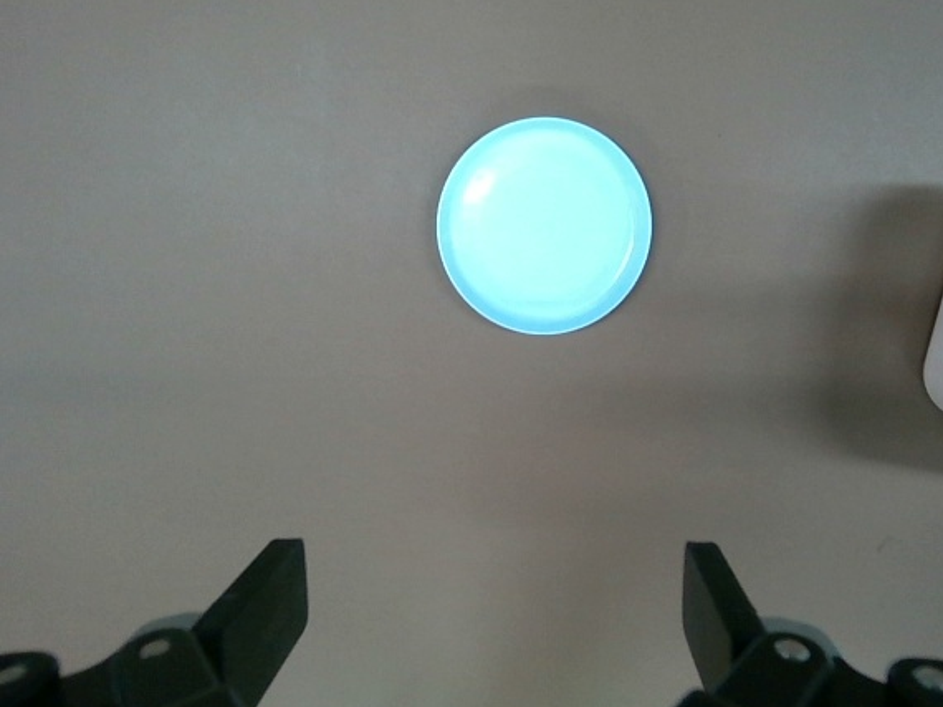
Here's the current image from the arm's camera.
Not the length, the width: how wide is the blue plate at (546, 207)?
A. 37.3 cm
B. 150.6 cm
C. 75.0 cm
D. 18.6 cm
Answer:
D
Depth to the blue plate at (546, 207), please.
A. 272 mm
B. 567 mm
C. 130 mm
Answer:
B
